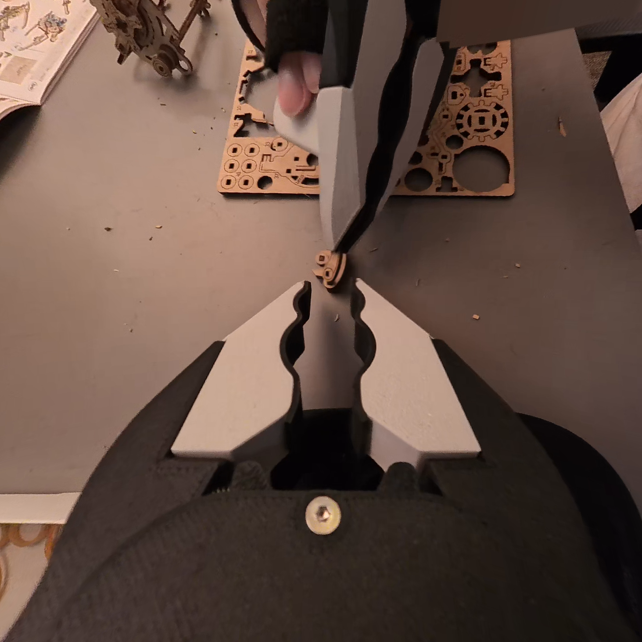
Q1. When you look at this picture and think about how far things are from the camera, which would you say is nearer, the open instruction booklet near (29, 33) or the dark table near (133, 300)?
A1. I'd say the dark table.

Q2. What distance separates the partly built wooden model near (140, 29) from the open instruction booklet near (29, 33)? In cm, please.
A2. Around 16.4 centimeters.

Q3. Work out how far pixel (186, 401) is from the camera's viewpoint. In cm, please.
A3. About 7.8 centimeters from the camera.

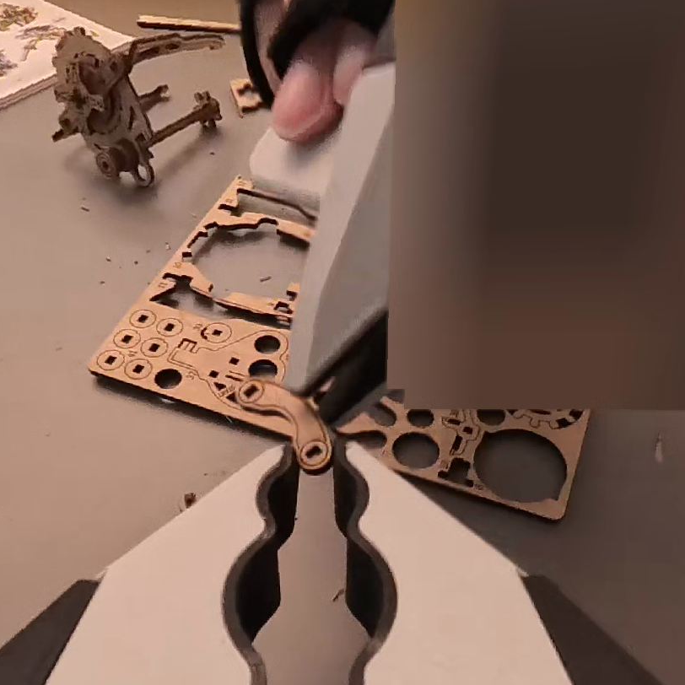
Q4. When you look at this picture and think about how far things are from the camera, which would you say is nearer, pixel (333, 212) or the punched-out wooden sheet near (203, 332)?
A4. I'd say pixel (333, 212).

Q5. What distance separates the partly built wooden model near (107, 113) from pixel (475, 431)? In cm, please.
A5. Around 22.7 centimeters.

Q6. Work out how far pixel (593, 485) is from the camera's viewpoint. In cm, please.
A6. About 23.0 centimeters from the camera.

